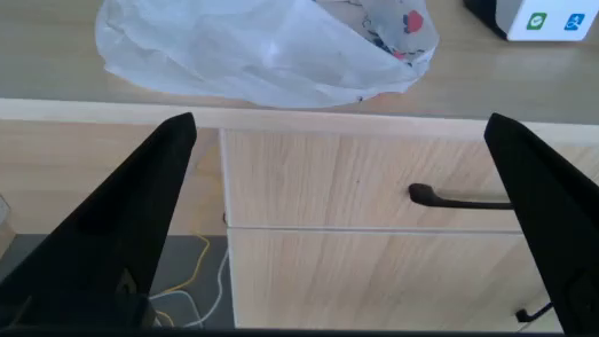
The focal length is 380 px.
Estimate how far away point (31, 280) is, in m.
0.067
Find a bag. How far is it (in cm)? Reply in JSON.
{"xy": [253, 13], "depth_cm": 21.1}
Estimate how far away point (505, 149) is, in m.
0.120
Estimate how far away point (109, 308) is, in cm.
6.4
